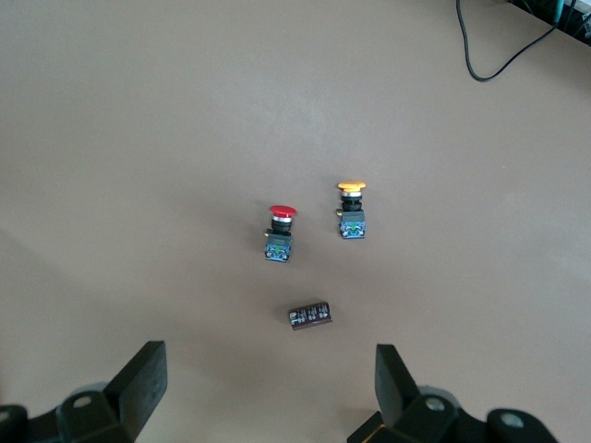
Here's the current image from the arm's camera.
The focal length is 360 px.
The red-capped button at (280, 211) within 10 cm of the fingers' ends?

no

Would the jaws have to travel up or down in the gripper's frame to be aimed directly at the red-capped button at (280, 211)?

up

